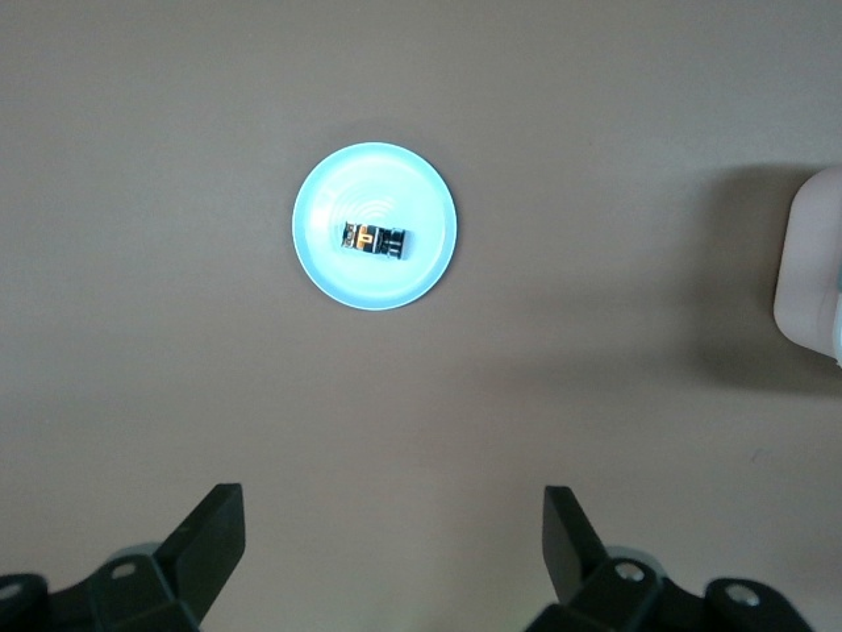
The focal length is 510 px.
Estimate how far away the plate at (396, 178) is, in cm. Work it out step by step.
True span: about 18.6 cm
Opposite edges: (374, 142), (374, 310)
Apparent span = 310 - 142 = 168 px
Depth = focal length * true span / apparent span = 510 * 18.6 / 168 = 56.5 cm
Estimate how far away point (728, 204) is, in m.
0.568
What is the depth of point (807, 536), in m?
0.624
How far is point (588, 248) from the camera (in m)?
0.582
